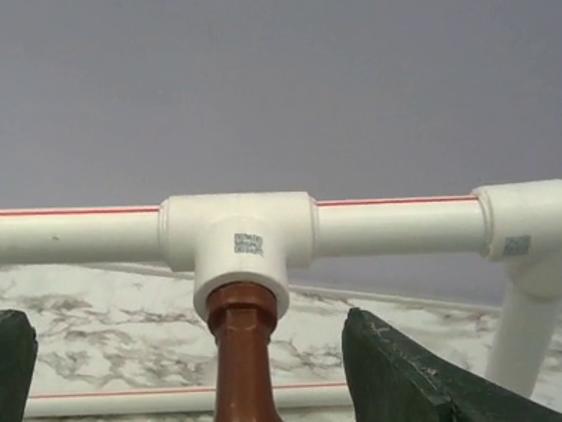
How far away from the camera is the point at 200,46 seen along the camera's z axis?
639mm

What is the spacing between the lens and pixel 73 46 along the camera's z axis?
0.656 metres

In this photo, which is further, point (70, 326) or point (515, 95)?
point (70, 326)

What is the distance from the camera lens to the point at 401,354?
11.2 centimetres

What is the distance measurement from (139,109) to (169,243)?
46.7 cm

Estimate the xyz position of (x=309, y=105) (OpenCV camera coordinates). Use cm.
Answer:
(2.7, -10.9, 66.2)

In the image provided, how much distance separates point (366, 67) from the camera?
0.631 m

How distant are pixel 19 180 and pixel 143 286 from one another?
0.704 feet

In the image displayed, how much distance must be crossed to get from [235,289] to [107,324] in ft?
1.826

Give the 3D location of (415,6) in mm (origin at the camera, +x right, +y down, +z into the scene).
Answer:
(120, -185, 592)

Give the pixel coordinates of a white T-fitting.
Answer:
(248, 248)

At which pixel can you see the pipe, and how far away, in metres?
(72,233), 0.255 metres

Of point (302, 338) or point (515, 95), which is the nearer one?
point (515, 95)

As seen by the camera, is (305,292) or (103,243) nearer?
(103,243)

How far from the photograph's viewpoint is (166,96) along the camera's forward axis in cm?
67.8

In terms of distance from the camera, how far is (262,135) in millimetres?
691

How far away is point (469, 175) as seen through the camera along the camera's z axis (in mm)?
687

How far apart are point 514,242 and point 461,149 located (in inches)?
16.43

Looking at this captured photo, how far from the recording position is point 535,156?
0.666 metres
